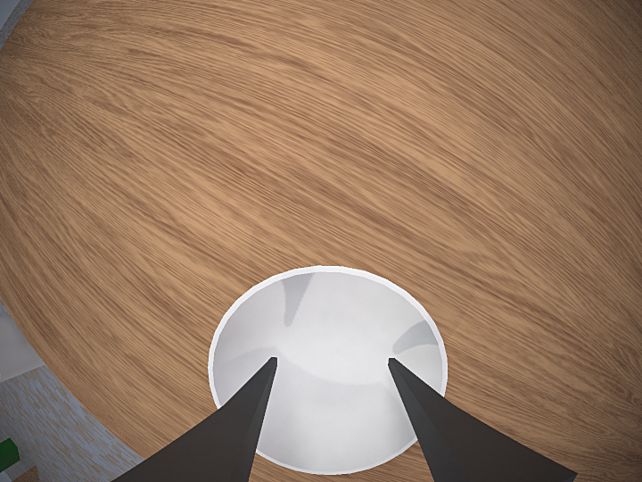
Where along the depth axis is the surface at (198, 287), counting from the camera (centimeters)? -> 18.0 cm.
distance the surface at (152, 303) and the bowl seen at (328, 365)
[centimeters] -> 13.0 cm.
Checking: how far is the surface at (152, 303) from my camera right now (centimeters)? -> 18.2 cm.
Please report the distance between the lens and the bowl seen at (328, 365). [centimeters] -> 17.1 cm.
